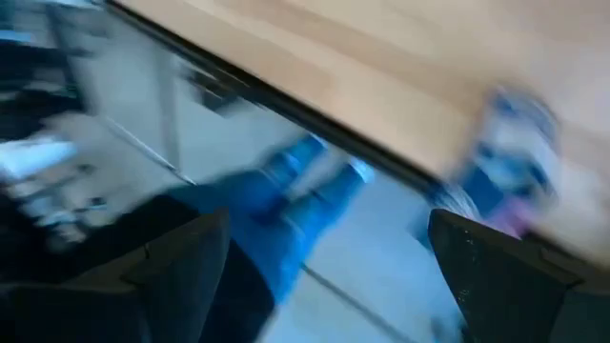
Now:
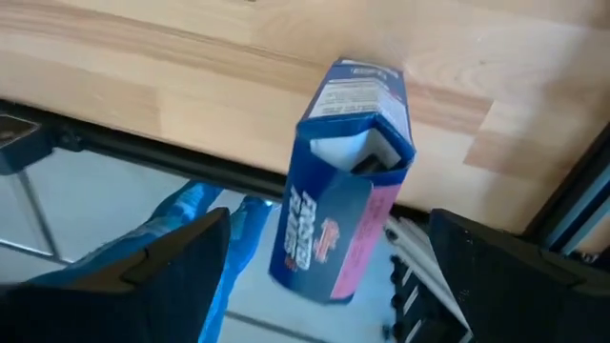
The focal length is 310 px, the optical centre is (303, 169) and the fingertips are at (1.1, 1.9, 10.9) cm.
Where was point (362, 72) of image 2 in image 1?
[519, 108]
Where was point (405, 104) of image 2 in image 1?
[556, 148]
